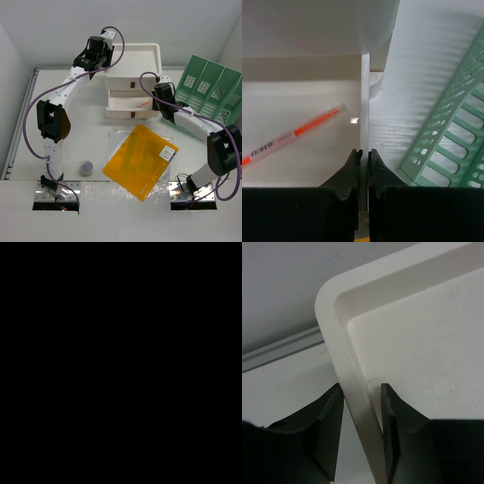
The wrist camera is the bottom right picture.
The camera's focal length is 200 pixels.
Along the gripper's pointing direction, would the drawer box at (326, 303) lie beyond a 0.058 m advance? (Y/N)
N.
Does the extended centerline of the gripper come within 0.03 m of the drawer box at (326, 303)? (Y/N)
N.
